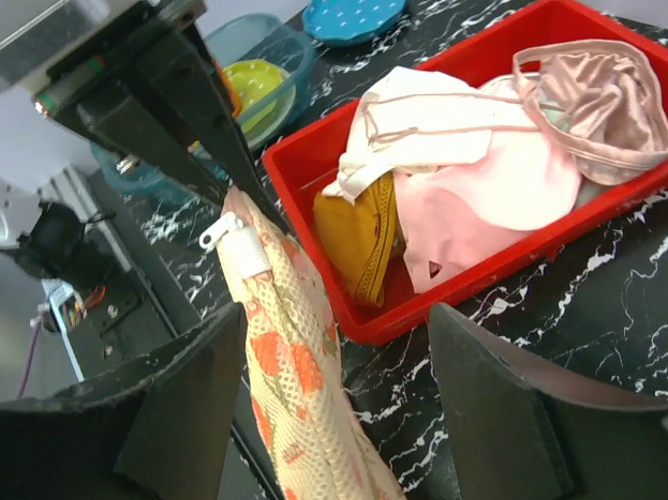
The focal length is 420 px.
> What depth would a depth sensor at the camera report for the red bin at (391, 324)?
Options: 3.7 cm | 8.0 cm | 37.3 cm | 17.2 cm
37.3 cm
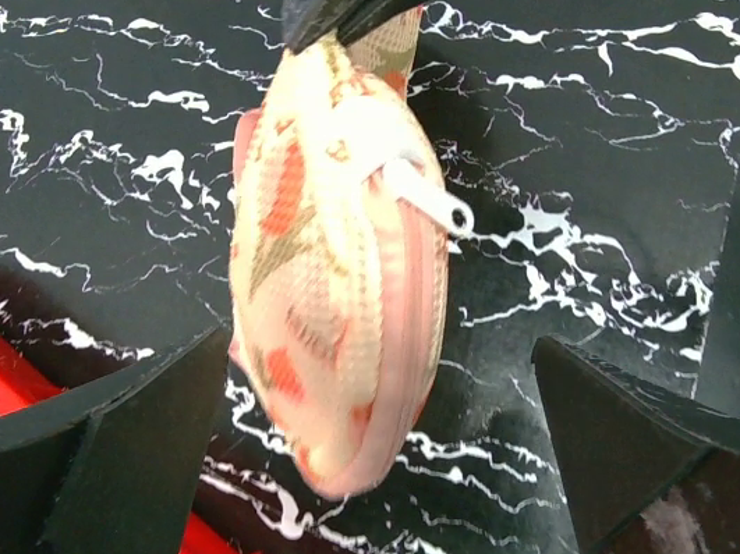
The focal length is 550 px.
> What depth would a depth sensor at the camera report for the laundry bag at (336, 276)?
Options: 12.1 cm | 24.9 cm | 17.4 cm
12.1 cm
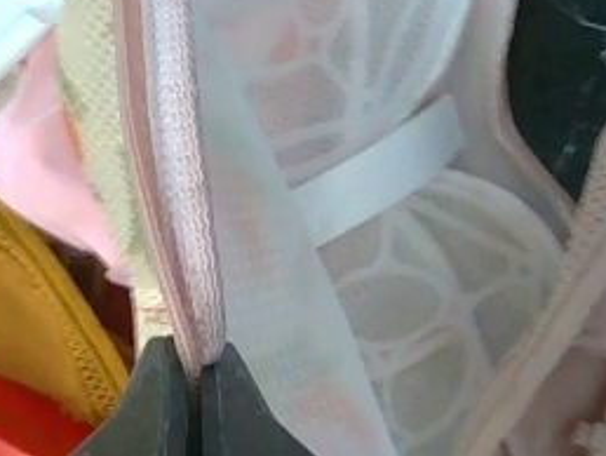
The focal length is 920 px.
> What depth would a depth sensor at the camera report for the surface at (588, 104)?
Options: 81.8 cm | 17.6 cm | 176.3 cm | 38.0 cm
38.0 cm
